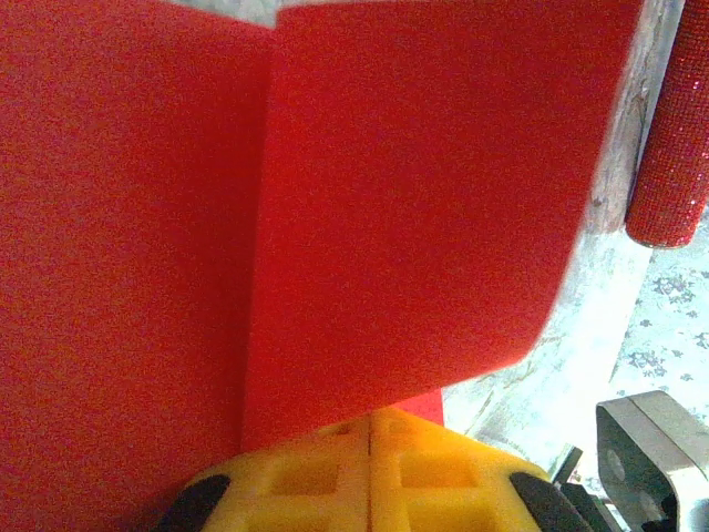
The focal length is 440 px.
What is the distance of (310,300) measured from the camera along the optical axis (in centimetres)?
6.7

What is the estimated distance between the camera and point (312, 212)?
6.3 cm

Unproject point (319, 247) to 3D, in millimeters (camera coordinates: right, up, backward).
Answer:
(-6, 3, -65)

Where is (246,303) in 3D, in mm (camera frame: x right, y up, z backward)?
(-16, -5, -62)

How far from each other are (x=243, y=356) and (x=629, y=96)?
224 millimetres

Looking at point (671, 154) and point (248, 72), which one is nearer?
point (248, 72)

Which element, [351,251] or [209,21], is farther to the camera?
[351,251]

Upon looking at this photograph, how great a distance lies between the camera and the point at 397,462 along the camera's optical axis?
0.067 metres

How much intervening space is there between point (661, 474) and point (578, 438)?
409 millimetres

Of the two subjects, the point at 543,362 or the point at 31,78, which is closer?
the point at 31,78

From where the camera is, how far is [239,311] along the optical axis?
6.2 centimetres

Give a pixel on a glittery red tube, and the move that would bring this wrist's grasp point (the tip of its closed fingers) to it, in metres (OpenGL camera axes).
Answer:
(676, 144), offset (0.176, 0.103, -0.147)

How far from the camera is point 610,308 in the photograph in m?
0.371

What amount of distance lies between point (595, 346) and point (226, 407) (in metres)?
0.375

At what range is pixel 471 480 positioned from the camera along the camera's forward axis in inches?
2.49

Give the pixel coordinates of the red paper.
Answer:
(389,200)

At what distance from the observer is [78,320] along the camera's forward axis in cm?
4.6

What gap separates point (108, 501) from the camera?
0.055m

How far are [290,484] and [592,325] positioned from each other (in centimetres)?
30.8
